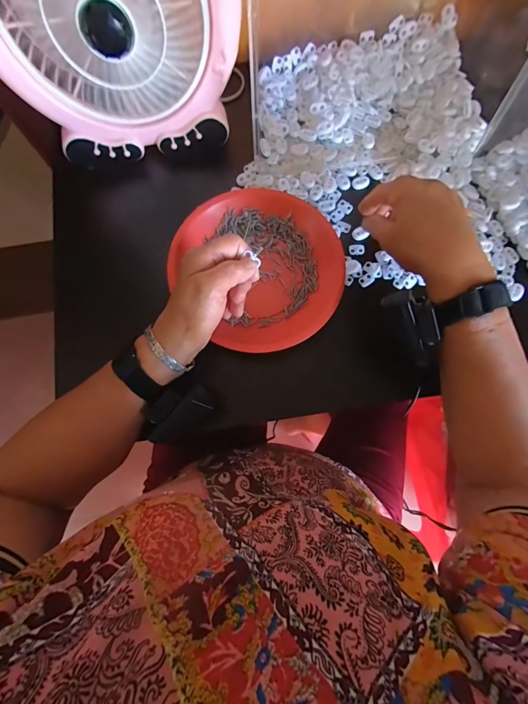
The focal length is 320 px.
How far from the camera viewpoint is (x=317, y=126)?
41.1 cm

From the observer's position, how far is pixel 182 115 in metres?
0.379

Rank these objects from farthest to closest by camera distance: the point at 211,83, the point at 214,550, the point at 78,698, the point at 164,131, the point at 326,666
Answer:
the point at 164,131, the point at 211,83, the point at 214,550, the point at 326,666, the point at 78,698

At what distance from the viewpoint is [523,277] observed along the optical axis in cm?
39.0

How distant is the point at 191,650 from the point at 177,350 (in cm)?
19.8

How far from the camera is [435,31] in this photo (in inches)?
16.01

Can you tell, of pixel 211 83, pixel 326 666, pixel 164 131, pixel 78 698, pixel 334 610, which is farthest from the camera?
pixel 164 131

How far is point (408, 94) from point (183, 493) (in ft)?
1.801

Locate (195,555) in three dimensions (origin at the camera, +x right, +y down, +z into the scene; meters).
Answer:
(-0.047, 0.139, 0.222)

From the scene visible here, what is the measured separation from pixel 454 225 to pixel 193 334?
0.798 ft

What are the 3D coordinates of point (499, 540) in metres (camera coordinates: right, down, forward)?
(0.166, 0.132, 0.227)

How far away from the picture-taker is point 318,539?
0.776 ft

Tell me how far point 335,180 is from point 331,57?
157 mm

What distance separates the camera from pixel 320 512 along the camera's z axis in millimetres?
258

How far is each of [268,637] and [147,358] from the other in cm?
21.1

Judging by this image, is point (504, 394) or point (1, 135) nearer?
point (504, 394)

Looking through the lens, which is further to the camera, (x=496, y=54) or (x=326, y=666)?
(x=496, y=54)

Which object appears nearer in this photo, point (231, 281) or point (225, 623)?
point (225, 623)

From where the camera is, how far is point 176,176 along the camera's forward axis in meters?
0.456

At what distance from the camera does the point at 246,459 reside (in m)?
0.361

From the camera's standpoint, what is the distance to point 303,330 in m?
0.360

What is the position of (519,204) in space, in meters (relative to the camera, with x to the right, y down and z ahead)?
(0.308, -0.177, 0.390)

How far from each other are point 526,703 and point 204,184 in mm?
566
